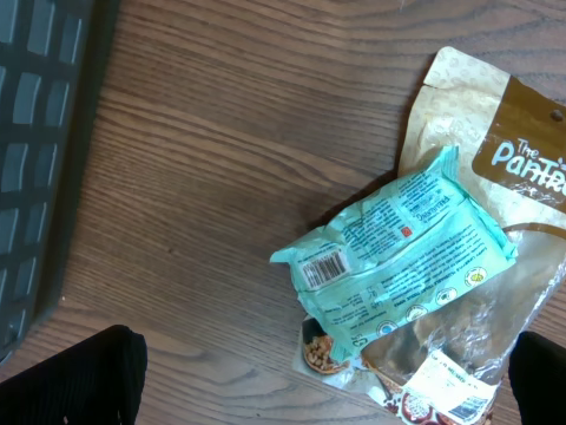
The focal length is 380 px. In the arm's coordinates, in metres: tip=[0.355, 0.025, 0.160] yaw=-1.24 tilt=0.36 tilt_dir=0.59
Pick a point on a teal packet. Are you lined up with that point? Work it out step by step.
Teal packet: pixel (412, 247)
Spot straight below the gripper: (343, 245)
Gap right in the picture ~ 0.039 m
Gap up in the picture ~ 0.002 m
Picture right, in the arm's axes = (cos(yaw), sin(yaw)) = (cos(-1.24), sin(-1.24)) = (0.325, -0.946)
Picture up, in the arm's axes = (-sin(yaw), cos(yaw)) = (0.946, 0.325)
Move = gap right * picture right + gap up * picture up = 0.039 * (0.325, -0.946) + 0.002 * (0.946, 0.325) = (0.015, -0.036) m
Target = tip + move = (0.355, 0.025) + (0.015, -0.036) = (0.370, -0.011) m
Length of the move = sqrt(0.015**2 + (-0.036)**2) = 0.039 m
Lined up (within 0.02 m)? 0.039 >= 0.02, so no
